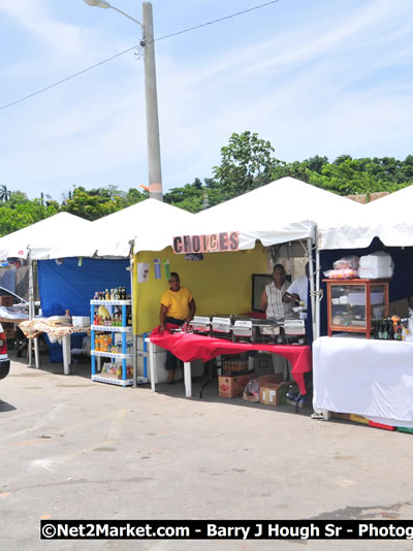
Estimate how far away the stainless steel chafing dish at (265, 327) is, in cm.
824.2
